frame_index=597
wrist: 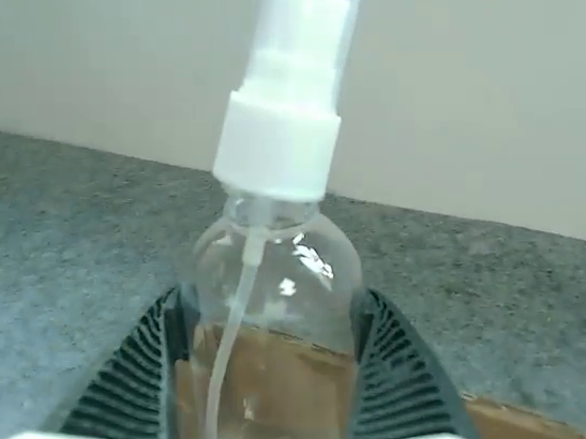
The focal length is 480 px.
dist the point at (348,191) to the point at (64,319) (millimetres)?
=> 175mm
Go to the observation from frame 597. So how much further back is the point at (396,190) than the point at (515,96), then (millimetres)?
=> 52mm
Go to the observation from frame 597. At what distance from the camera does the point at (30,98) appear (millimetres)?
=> 381mm
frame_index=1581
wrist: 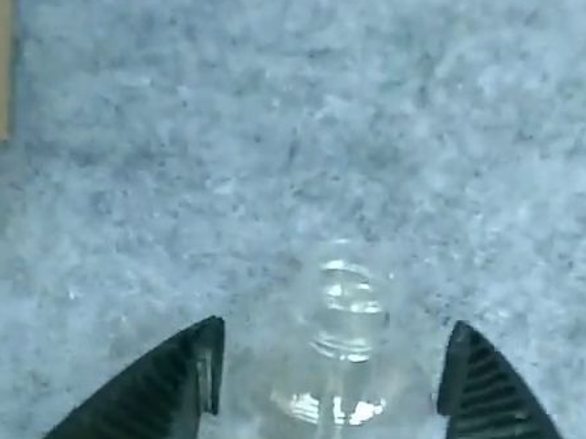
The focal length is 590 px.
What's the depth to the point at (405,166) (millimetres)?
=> 117mm
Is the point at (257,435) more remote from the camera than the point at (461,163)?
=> yes
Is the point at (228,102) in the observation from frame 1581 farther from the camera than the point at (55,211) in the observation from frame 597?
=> no
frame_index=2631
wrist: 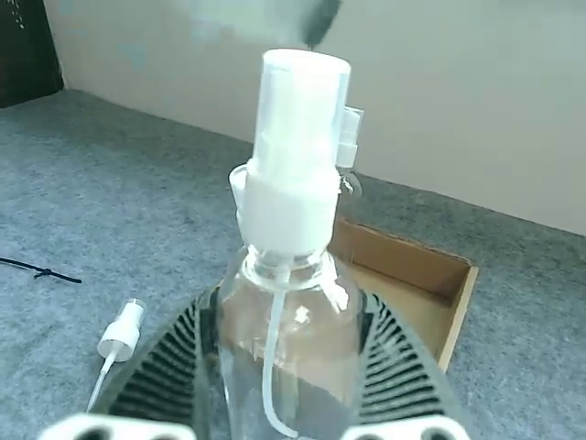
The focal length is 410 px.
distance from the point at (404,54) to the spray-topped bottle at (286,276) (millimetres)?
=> 387mm
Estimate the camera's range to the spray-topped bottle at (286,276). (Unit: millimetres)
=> 100mm
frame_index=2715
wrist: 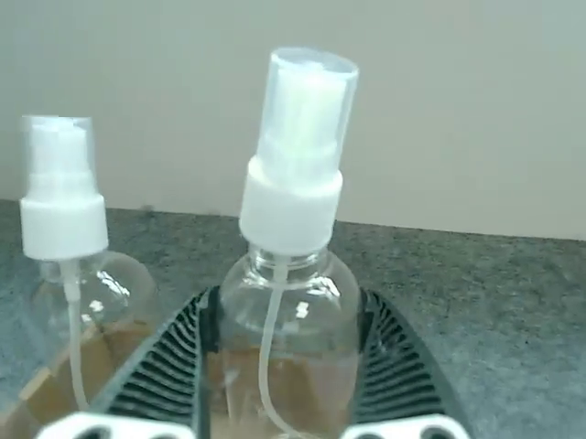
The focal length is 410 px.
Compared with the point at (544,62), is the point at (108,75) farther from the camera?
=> yes
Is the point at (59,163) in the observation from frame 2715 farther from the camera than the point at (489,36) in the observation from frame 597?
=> no
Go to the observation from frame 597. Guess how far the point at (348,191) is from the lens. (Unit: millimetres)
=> 306mm
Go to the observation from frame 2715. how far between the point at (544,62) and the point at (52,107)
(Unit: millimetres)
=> 351mm
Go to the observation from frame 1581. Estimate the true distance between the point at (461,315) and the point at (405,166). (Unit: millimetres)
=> 37mm
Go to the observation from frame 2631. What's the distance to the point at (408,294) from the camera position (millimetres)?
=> 342mm
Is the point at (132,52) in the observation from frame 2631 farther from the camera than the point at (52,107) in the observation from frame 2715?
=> yes
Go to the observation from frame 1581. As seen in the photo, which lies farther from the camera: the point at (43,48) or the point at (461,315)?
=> the point at (461,315)
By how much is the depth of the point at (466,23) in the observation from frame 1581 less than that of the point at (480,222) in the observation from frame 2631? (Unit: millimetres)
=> 332mm
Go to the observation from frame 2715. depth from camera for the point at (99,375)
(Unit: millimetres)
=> 138mm
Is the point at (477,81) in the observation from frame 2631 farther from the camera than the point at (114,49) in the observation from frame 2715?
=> yes
